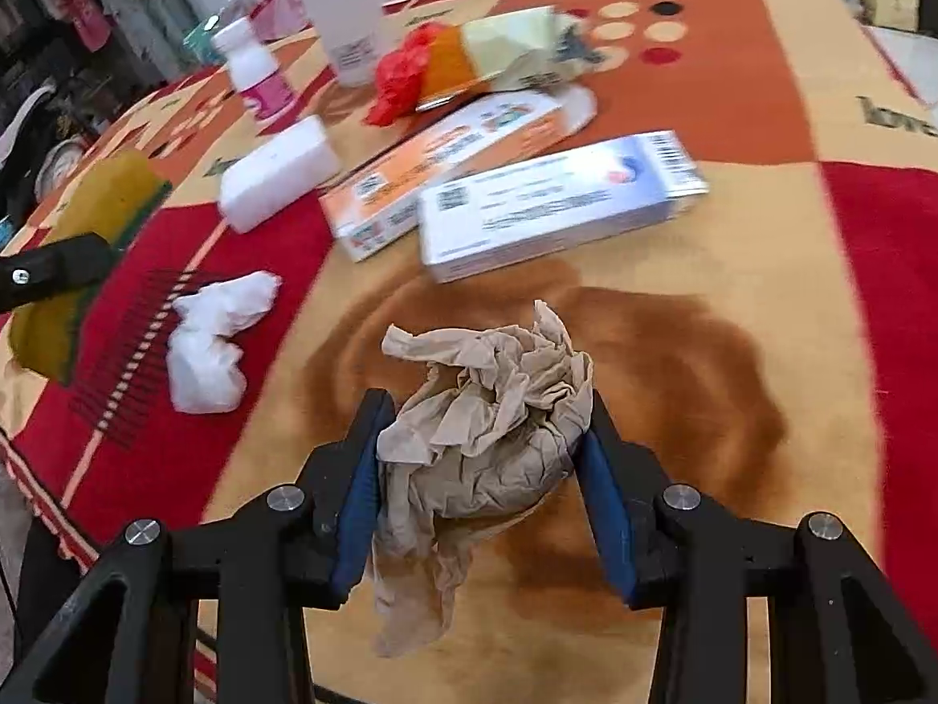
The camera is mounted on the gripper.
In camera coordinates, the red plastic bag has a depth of 320 mm.
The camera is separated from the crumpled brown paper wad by 93 mm.
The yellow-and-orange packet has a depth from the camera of 247 mm.
